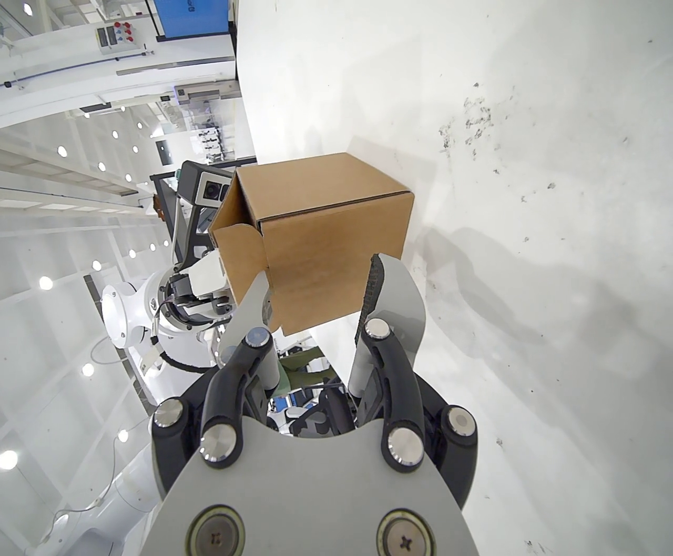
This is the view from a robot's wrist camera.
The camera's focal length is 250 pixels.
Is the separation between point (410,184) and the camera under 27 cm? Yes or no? yes
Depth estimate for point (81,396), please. It's about 332.7 cm away.
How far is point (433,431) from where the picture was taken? 6.9 cm from the camera.
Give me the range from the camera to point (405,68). Looks like 10.7 cm.
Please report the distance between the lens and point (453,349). Point (453,349) sits about 13.0 cm away.
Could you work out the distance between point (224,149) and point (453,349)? Roughly 519.7 cm.
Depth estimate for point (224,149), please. 449.4 cm.
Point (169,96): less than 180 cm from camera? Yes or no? no
